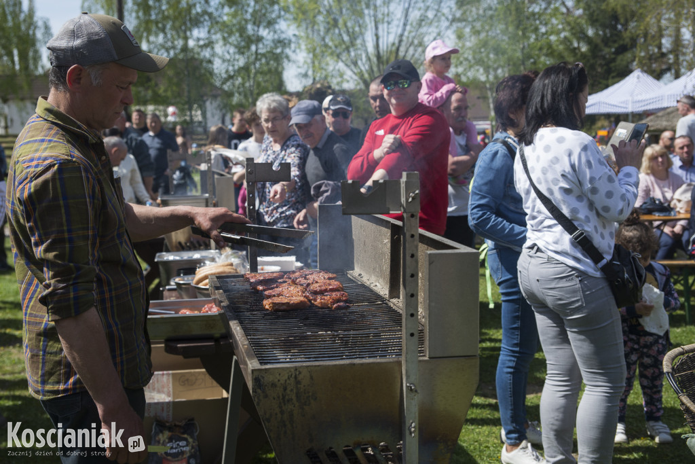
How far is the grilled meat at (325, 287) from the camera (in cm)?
297.4
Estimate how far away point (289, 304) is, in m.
2.701
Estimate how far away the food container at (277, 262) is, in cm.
424.6
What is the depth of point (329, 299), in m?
2.799
